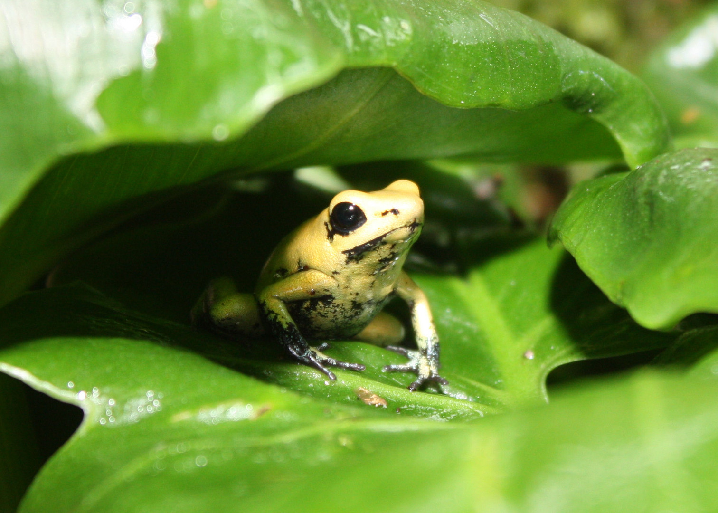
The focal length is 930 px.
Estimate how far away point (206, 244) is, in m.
0.15
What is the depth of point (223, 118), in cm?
10.0
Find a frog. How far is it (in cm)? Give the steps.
Location: (336, 285)
Edges: (196, 324), (416, 240)
Apparent size = sqrt((416 - 196)**2 + (324 - 240)**2) = 235 px
Physical size ~ 3.7 cm
Distance = focal length * physical size / apparent size = 930 * 3.7 / 235 = 14.6 cm
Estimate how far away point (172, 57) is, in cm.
10.5
